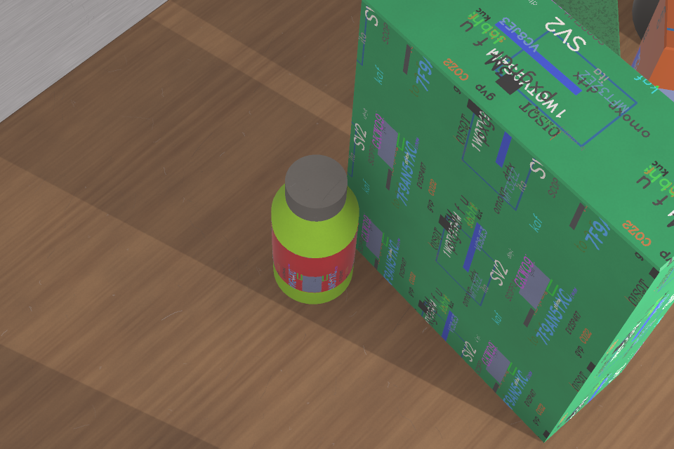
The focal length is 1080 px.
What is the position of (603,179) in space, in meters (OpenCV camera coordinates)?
(0.098, -0.017, 0.396)

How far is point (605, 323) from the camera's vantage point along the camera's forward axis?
43.1cm

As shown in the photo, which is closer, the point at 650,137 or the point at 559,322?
the point at 650,137

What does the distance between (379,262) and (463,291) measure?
0.078m

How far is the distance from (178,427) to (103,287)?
9.1 cm

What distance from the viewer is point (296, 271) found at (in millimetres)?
557

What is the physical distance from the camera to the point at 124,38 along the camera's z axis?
0.670 m

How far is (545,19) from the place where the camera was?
431mm

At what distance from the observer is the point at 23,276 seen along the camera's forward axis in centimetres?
59.0

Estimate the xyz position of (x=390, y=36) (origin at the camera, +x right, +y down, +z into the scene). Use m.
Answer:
(0.021, -0.075, 0.432)

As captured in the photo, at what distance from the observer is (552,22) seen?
1.411 feet

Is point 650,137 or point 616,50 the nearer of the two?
point 650,137

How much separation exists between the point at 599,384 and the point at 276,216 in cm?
18.2

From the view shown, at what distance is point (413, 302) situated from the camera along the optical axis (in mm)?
584

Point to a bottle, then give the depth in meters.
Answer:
(314,231), 0.524 meters

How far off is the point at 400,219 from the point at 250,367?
116mm

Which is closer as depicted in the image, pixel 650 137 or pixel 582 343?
pixel 650 137

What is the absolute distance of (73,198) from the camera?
0.614 metres
